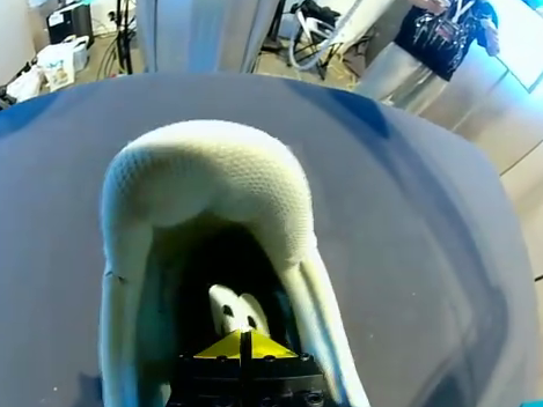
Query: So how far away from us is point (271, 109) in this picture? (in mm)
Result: 245 millimeters
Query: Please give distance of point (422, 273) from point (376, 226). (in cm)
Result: 6.8 centimeters
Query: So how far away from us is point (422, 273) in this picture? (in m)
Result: 0.196 meters
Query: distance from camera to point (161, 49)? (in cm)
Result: 47.5 centimeters
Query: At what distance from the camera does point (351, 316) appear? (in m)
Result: 0.155 meters
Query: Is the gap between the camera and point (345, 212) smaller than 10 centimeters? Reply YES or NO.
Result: NO
